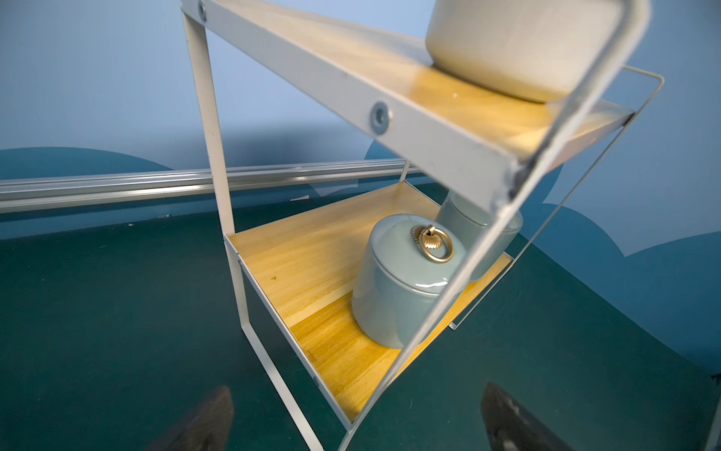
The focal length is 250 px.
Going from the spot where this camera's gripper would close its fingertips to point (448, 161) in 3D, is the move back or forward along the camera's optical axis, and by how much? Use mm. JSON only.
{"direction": "back", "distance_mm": 37}

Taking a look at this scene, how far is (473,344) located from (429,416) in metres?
0.145

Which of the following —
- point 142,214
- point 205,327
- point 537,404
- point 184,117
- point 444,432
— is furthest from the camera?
point 142,214

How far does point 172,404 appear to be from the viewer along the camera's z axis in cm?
27.7

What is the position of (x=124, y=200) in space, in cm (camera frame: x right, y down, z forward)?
(-35.3, -6.1, 38.3)

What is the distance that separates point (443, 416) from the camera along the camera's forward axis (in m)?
0.332

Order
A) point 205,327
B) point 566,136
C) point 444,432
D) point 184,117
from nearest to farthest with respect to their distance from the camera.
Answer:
point 566,136, point 444,432, point 205,327, point 184,117

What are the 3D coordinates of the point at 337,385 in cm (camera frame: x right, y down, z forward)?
(-1.4, 9.5, 17.9)

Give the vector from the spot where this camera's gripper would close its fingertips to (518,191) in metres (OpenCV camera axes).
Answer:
(0.033, -0.060, -0.044)

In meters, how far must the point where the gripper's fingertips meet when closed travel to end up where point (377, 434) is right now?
0.265

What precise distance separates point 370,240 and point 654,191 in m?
0.733

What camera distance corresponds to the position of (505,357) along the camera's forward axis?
0.414 meters

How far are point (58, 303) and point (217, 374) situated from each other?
0.227 metres

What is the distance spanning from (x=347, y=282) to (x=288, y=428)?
18.0 centimetres

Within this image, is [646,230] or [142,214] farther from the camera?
[646,230]

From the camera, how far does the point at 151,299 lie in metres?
0.350

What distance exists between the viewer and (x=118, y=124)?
373 mm

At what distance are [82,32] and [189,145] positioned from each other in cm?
15.9

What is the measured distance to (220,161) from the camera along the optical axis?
19.8cm

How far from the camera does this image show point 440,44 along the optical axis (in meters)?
0.108

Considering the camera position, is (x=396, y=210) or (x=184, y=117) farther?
(x=184, y=117)

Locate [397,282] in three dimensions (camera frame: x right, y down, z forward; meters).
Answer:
(0.026, 0.024, 0.159)

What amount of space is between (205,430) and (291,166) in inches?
18.86

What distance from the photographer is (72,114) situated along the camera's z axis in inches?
13.54

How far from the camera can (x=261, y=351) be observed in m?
0.331

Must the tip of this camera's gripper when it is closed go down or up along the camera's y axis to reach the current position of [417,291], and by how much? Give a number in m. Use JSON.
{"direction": "up", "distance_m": 0.022}

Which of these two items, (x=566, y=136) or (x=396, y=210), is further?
(x=396, y=210)
